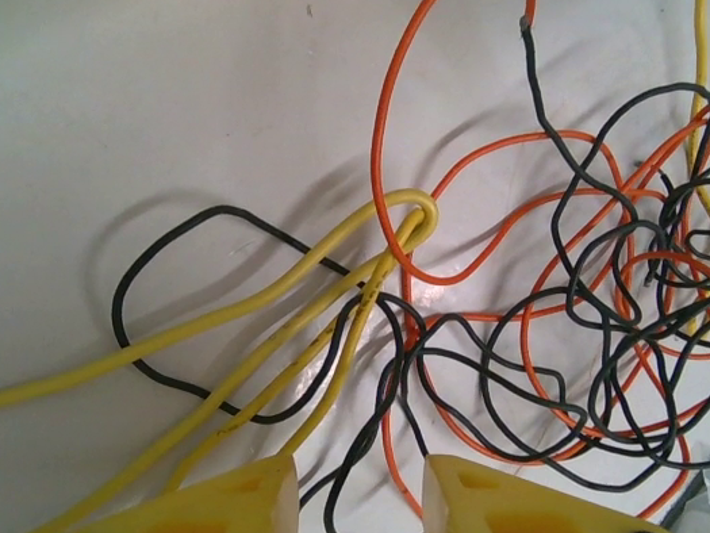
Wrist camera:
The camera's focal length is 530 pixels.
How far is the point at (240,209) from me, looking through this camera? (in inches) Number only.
4.4
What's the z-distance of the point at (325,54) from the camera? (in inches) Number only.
4.7
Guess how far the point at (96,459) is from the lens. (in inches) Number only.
4.0
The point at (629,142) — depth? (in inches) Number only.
6.5
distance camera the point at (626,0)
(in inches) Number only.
6.3
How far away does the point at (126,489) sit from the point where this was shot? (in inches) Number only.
4.1
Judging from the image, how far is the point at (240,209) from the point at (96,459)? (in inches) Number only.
2.3
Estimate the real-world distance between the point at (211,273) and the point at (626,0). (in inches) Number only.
5.8
